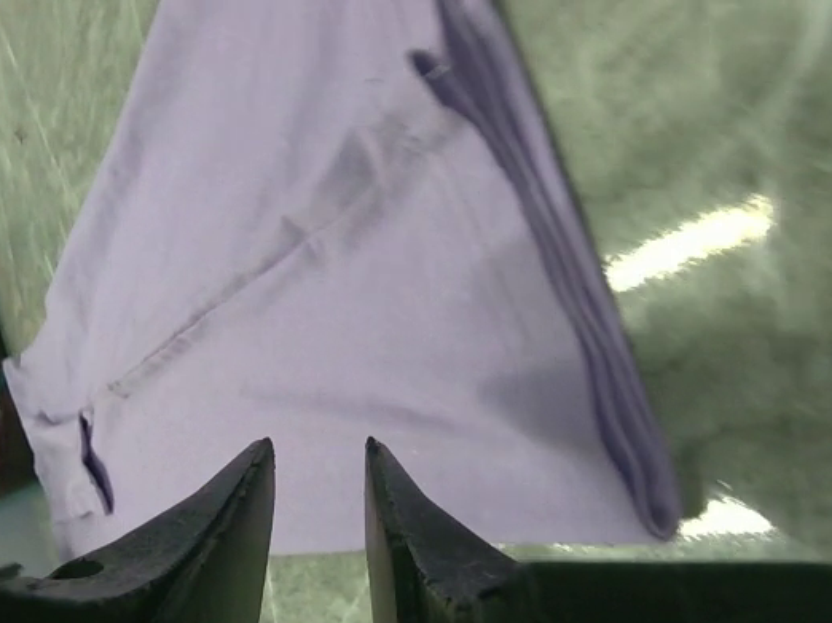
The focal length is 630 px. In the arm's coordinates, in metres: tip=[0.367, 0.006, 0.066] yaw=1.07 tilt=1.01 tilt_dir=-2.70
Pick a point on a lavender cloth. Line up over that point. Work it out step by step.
Lavender cloth: pixel (317, 258)
Spot straight below the gripper: (471, 403)
Error right in the image ~ -0.072 m
Error up in the image ~ 0.031 m
Image right, in the arm's axes = (cos(yaw), sin(yaw)) = (cos(1.07), sin(1.07)) = (0.480, 0.877)
Image up, in the arm's axes = (-sin(yaw), cos(yaw)) = (-0.877, 0.480)
Move = error right * image right + error up * image up = -0.072 * (0.480, 0.877) + 0.031 * (-0.877, 0.480) = (-0.062, -0.048) m
Target = tip + move = (0.367, 0.006) + (-0.062, -0.048) = (0.305, -0.042) m
Distance to move = sqrt((-0.062)**2 + (-0.048)**2) = 0.078 m
Lined up to begin with (within 0.02 m)? 0.078 >= 0.02, so no
